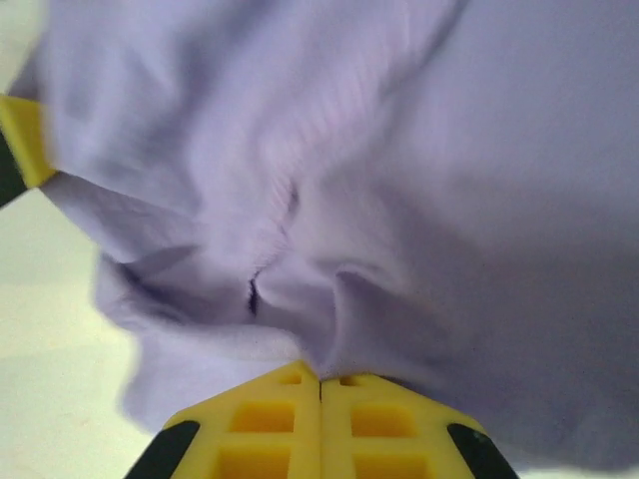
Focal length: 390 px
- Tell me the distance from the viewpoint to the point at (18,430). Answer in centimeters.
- Depth: 26.6 cm.
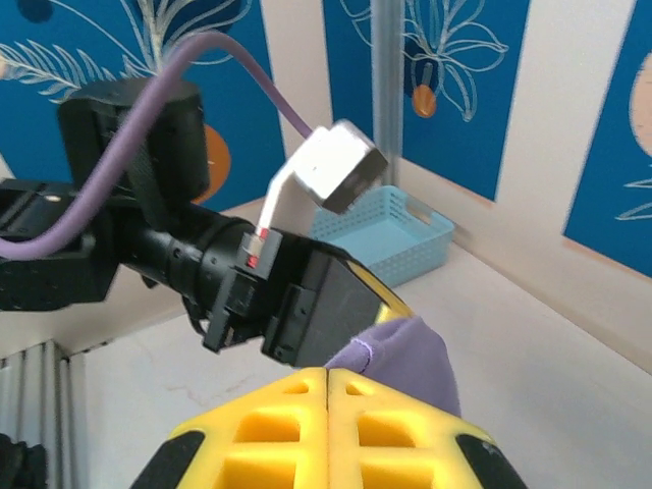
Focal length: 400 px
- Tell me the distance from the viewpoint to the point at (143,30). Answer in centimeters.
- Depth: 55.0 cm.
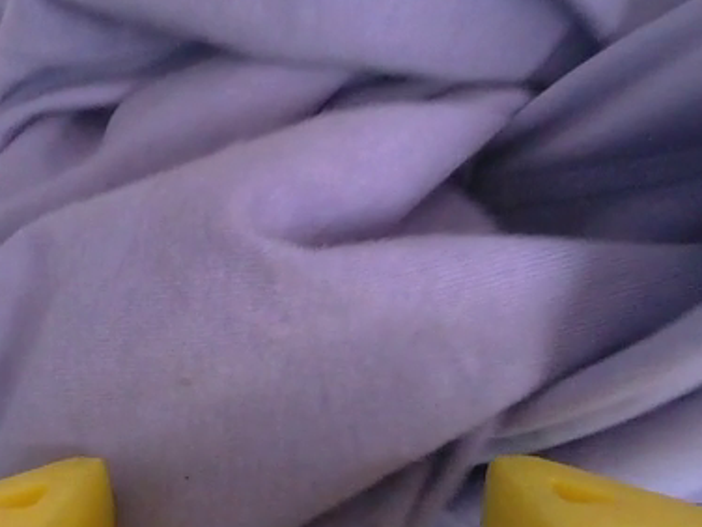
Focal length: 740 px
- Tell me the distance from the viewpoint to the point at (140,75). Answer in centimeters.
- Depth: 15.5 cm.
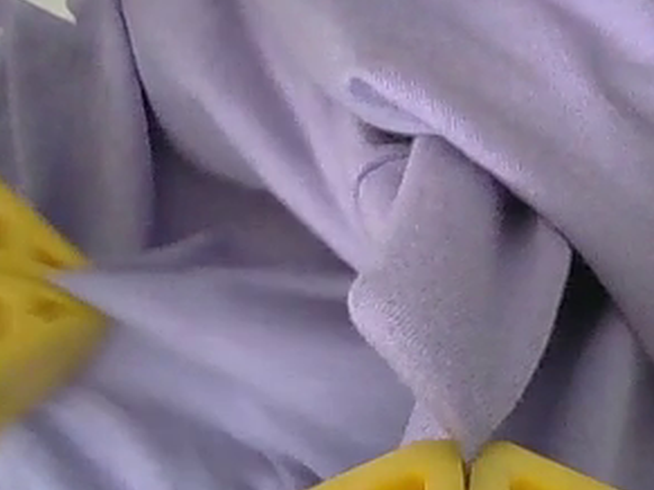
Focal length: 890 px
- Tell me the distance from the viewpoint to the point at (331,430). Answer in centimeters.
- Depth: 16.8 cm.
